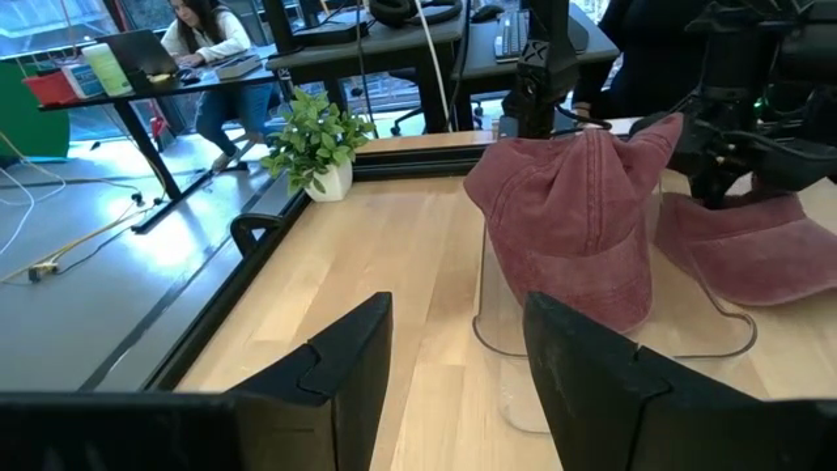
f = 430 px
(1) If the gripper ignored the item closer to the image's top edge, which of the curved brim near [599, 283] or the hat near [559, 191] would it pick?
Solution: the curved brim
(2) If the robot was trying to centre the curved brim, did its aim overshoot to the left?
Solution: yes
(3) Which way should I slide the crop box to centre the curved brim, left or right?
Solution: right
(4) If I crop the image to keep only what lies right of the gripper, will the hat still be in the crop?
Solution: yes
